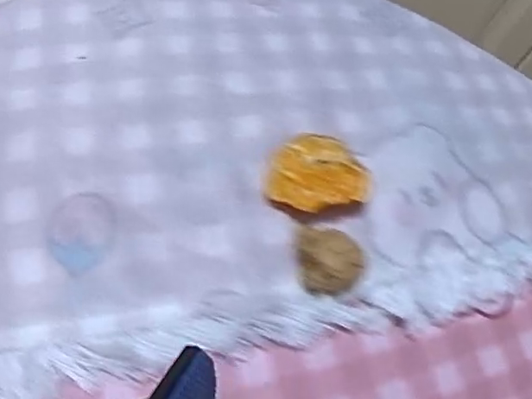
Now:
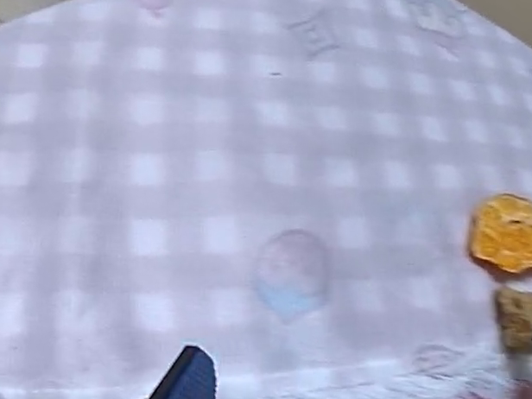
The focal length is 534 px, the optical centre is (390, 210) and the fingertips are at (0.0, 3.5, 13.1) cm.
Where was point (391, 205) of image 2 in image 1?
[184, 160]
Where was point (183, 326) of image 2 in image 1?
out of view
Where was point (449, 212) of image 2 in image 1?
[246, 160]
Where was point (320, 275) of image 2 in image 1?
[107, 232]
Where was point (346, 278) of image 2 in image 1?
[133, 232]
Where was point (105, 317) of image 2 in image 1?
out of view
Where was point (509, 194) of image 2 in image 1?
[312, 134]
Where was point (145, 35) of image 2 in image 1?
out of view
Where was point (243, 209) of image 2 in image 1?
[41, 180]
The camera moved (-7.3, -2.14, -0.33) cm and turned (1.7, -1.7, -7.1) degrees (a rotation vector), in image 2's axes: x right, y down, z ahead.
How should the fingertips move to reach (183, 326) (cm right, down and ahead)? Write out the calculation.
Match in image 1: out of view, so can't triangulate
Estimated depth ≈ 14.9 cm
Right of the camera ≈ -6.2 cm
Down from the camera ≈ 3.5 cm
Offset = (right, down, depth) - fingertips = (-6.2, 3.5, 14.9) - (0.0, 3.5, 13.1) = (-6.2, 0.0, 1.8) cm
Between the fingers? no
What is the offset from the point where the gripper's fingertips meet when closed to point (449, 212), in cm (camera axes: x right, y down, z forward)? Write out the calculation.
Match in image 1: (246, 160)
Lens distortion: small
Without the rotation = (246, 160) rotated by (-1.7, 1.7, 7.1) degrees = (269, 160)
Shift in x = 269 - 449 = -180 px
Pixels from centre = 269 - 390 = -121 px
Depth = (focal length · move right - pixels from centre · move ahead) / shift = (534 · (-7.3) - (-121) · (-0.33)) / (-180) = (-3898.2 - 39.93) / (-180) = -3938.13 / (-180) = 21.9 cm
Right of the camera = (x - centre x) · depth / focal length = (449 - 390) · 21.9 / 534 = 2.4 cm
Down from the camera = (y - centre y) · depth / focal length = (212 - 210) · 21.9 / 534 = 0.1 cm
Offset = (right, down, depth) - fingertips = (2.4, 0.1, 21.9) - (0.0, 3.5, 13.1) = (2.4, -3.4, 8.8) cm
Between the fingers? no
